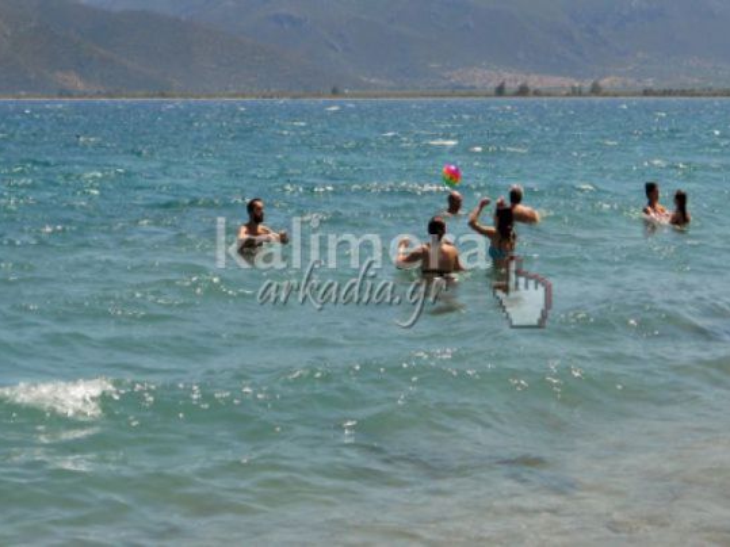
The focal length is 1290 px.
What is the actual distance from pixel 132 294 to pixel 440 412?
21.0 feet

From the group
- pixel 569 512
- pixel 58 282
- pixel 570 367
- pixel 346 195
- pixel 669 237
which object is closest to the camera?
pixel 569 512

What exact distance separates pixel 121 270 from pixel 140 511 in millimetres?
10177

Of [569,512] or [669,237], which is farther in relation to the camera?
[669,237]

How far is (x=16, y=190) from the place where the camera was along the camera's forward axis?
32.4 m

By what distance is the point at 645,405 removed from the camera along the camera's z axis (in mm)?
11572

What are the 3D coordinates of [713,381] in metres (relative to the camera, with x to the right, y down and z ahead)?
(3.35, 1.04, 12.36)

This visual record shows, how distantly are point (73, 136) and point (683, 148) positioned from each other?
3393cm

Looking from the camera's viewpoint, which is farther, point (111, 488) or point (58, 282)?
point (58, 282)

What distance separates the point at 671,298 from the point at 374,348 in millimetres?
4893

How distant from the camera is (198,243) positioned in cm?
2164

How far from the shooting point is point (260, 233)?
1996 cm

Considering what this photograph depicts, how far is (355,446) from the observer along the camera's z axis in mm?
10190

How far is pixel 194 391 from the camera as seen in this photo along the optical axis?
1149 centimetres

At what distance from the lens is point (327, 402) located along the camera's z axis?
11350 millimetres

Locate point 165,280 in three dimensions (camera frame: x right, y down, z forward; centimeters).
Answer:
(-268, 10, 1745)

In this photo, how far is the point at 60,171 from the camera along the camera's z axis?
40.1 meters

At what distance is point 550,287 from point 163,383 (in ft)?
23.3

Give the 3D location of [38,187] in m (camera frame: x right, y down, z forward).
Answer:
(-8.39, -2.21, 33.32)

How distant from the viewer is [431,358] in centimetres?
1292

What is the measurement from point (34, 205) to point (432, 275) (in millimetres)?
13691

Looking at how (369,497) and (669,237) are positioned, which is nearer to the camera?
(369,497)

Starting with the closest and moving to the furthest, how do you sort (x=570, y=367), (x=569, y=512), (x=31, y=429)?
(x=569, y=512)
(x=31, y=429)
(x=570, y=367)
